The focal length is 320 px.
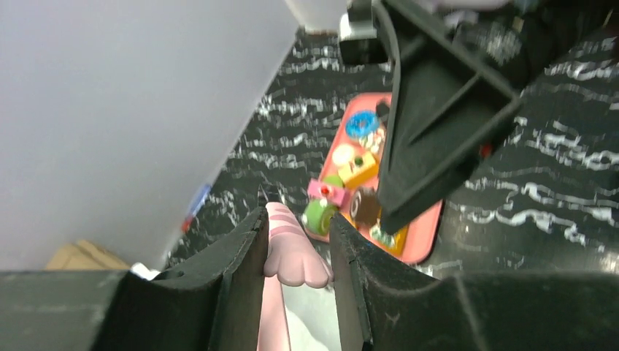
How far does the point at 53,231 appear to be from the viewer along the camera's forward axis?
21.44 inches

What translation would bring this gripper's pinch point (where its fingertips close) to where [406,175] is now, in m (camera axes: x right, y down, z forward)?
(0.054, -0.019, 0.009)

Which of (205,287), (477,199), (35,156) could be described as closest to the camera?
(205,287)

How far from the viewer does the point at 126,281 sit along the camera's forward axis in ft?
0.121

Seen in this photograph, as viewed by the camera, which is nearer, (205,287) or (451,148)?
(205,287)

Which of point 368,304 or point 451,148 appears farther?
point 451,148

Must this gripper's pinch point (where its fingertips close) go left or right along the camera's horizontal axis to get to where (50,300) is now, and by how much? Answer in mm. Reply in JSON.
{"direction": "left", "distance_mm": 23}

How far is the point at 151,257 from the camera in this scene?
0.689 meters

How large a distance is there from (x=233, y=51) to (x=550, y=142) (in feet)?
2.126

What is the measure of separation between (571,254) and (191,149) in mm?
688

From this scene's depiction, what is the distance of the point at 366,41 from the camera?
0.257 m

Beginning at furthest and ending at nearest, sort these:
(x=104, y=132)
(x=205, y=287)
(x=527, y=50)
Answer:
(x=104, y=132), (x=527, y=50), (x=205, y=287)

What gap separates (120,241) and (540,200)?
0.730 metres

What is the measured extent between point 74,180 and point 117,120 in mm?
131

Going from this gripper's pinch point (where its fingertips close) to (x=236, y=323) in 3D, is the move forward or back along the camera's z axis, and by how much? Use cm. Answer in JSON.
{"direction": "back", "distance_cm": 7.0}

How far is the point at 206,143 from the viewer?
737 millimetres

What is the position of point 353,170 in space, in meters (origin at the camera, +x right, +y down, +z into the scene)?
(0.085, -0.013, 0.539)

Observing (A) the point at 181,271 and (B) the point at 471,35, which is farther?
(B) the point at 471,35

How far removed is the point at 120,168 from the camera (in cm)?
60.9

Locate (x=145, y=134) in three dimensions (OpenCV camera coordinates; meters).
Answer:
(-0.318, -0.089, 0.632)

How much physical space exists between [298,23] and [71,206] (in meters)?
0.709

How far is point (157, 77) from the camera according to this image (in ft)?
2.058

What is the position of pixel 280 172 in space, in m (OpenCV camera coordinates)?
(-0.048, -0.012, 0.664)

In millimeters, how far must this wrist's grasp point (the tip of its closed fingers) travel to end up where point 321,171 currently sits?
469

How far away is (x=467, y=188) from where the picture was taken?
18.73 inches

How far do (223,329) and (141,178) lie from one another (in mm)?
656

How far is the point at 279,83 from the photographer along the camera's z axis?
31.91 inches
